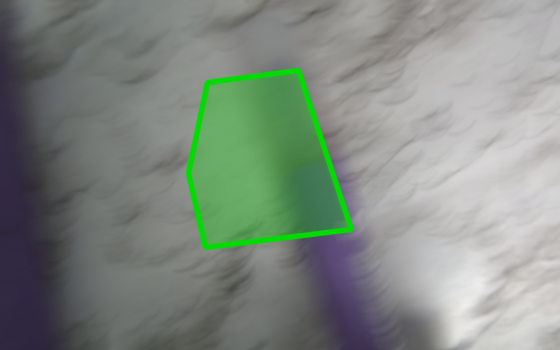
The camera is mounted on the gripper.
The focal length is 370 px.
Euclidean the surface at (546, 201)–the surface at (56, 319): 13.5 cm
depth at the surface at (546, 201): 9.2 cm
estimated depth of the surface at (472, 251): 9.6 cm
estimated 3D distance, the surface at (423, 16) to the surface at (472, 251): 6.3 cm
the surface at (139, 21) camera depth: 10.7 cm
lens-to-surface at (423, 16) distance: 9.6 cm
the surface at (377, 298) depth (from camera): 9.3 cm
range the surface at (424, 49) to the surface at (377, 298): 6.4 cm
